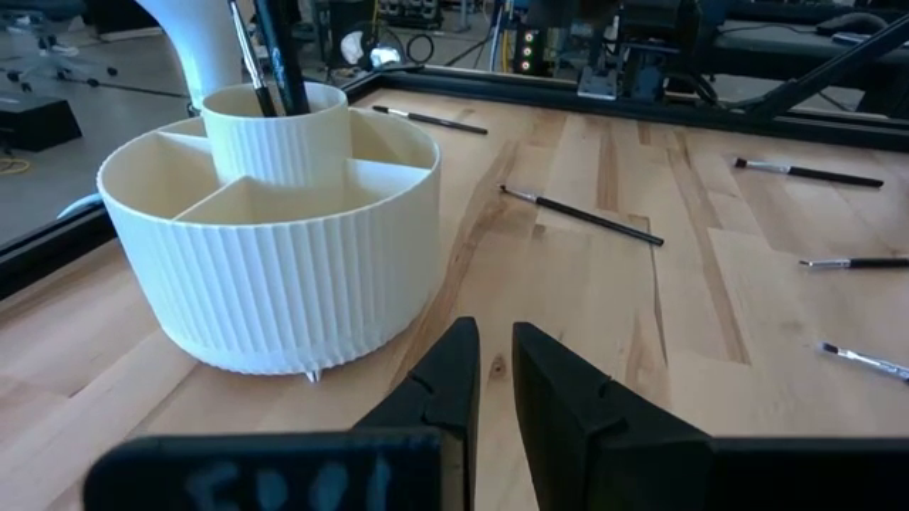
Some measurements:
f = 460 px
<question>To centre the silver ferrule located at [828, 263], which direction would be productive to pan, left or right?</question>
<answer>right</answer>
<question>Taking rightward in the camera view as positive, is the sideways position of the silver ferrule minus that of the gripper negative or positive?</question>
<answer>positive</answer>
